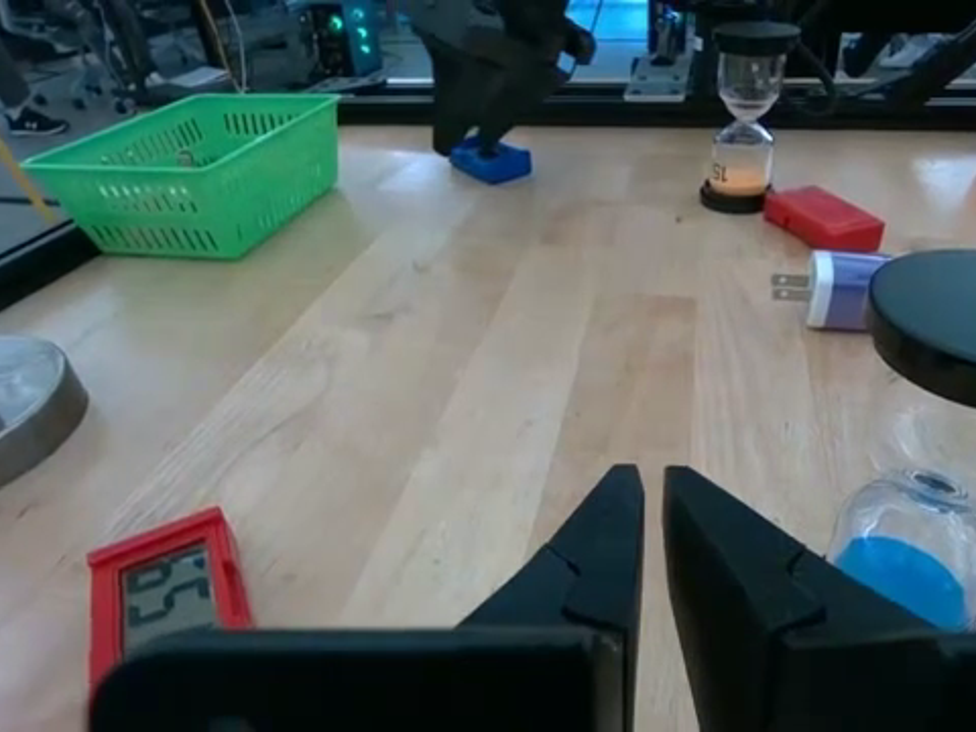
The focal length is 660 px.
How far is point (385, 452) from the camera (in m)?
0.237
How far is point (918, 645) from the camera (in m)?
0.038
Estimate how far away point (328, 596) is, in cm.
18.9
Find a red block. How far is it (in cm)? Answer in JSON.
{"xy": [810, 212], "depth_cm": 35.5}
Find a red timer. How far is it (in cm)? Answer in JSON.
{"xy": [167, 580], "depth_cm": 18.0}
